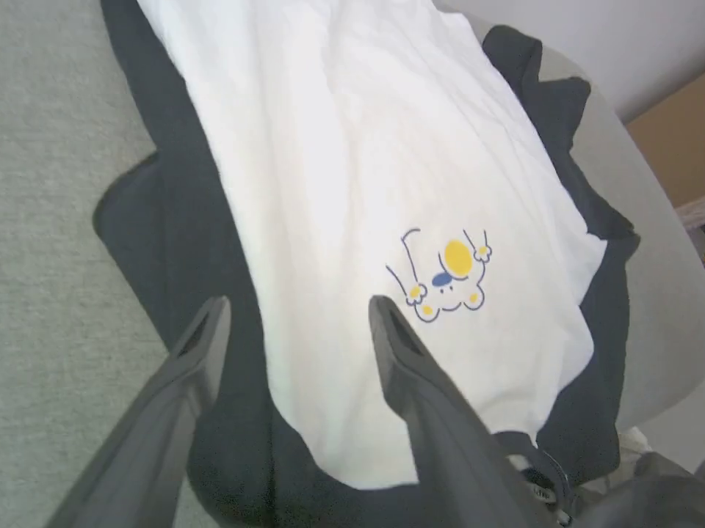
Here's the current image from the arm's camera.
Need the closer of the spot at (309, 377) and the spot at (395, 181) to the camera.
the spot at (309, 377)

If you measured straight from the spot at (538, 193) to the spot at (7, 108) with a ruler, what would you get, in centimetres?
35.1 cm

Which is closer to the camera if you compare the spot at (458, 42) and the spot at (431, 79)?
the spot at (431, 79)

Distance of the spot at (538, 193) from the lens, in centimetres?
31.1 cm

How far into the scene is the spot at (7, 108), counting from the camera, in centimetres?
13.8 cm

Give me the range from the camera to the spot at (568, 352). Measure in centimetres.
27.5 cm

